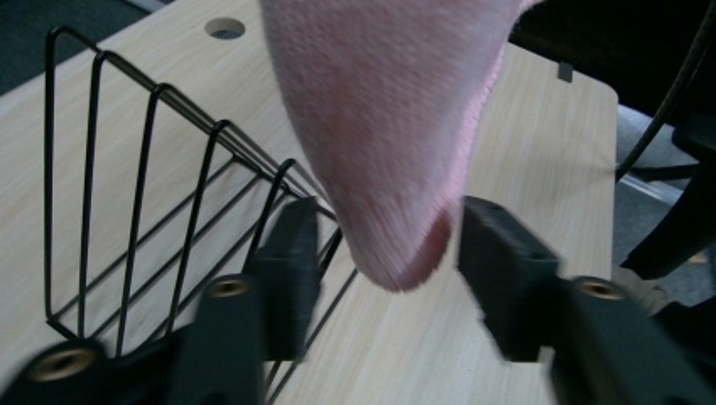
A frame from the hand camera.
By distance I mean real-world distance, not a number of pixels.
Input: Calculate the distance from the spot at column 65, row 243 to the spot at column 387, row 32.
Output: approx. 12.8 inches
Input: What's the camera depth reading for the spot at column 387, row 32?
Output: approx. 3.0 inches
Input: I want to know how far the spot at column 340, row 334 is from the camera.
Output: approx. 11.2 inches
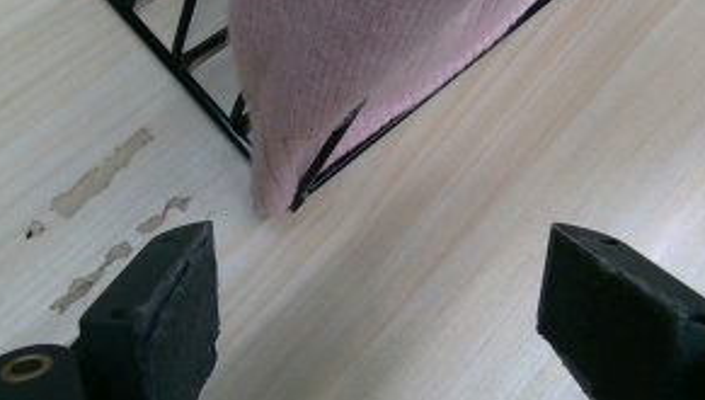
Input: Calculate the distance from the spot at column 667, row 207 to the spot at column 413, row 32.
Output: approx. 5.7 inches
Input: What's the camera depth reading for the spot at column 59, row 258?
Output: approx. 6.2 inches
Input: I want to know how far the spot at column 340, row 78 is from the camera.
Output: approx. 4.1 inches
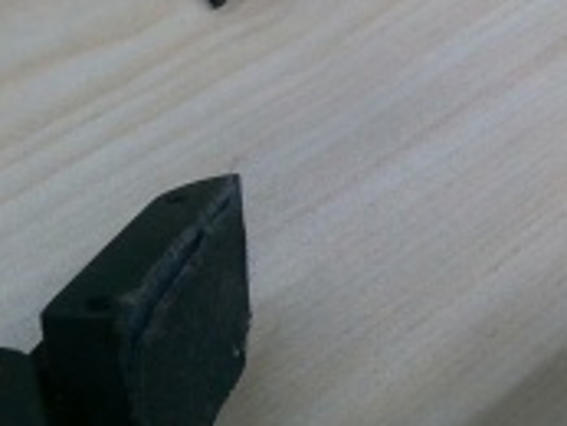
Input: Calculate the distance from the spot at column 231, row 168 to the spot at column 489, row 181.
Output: approx. 1.9 inches
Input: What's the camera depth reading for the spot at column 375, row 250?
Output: approx. 4.9 inches
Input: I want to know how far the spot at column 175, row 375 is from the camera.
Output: approx. 3.0 inches
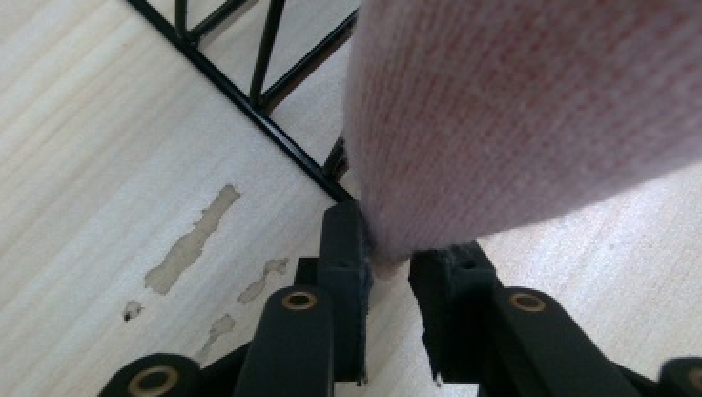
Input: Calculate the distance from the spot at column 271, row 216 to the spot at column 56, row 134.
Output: approx. 2.9 inches
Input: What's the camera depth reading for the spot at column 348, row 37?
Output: approx. 5.6 inches
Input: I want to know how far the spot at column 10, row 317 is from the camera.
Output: approx. 4.7 inches
